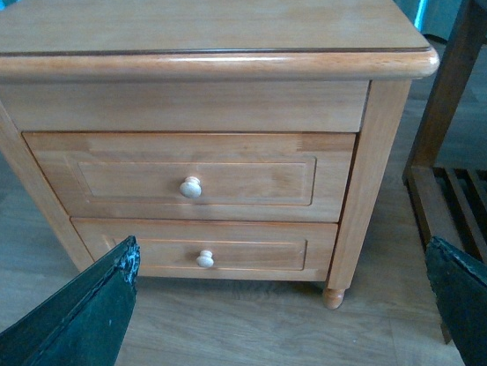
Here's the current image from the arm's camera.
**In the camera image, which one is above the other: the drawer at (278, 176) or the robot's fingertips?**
the drawer at (278, 176)

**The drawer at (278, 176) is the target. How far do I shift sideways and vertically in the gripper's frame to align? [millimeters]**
right 27 millimeters, then down 144 millimeters

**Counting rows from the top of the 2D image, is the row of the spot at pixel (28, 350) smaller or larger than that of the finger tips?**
larger

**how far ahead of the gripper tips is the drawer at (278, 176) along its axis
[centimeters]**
26.9 centimeters

